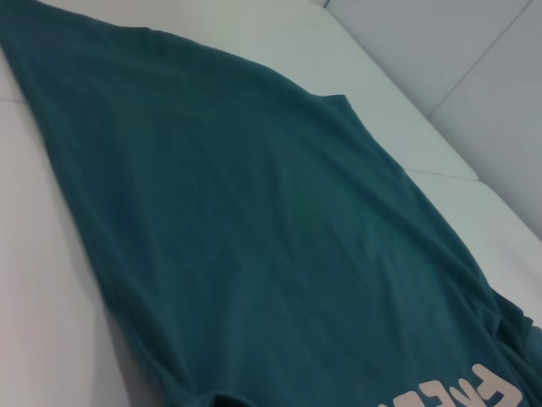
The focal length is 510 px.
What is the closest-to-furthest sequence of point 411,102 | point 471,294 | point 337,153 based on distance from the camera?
point 471,294, point 337,153, point 411,102

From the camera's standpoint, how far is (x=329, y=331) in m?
0.394

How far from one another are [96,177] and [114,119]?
82 millimetres

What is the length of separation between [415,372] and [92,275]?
26.4cm

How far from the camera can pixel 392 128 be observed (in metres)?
0.875

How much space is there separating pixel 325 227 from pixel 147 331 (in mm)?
244

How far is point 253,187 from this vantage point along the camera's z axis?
0.481 metres

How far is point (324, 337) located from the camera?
38.7 cm

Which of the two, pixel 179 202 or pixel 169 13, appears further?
pixel 169 13

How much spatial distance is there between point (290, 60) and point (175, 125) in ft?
1.306

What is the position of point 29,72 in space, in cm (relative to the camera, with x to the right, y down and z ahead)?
(-18.8, -10.7, 41.5)

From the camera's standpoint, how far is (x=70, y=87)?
0.433m

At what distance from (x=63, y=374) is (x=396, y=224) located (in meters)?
0.423

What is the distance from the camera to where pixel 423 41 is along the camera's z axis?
3.562ft

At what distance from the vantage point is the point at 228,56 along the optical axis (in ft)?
2.044

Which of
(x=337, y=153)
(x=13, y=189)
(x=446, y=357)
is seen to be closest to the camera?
(x=13, y=189)

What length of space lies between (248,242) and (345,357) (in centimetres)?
11.5

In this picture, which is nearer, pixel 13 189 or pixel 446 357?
pixel 13 189

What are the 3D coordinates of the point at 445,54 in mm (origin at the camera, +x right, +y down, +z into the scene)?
(363, -308, 1051)

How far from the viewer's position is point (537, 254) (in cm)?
81.9

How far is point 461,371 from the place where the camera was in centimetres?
45.6

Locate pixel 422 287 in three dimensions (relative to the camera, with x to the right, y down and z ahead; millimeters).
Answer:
(159, 82, 524)

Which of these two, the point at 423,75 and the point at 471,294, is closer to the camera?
the point at 471,294
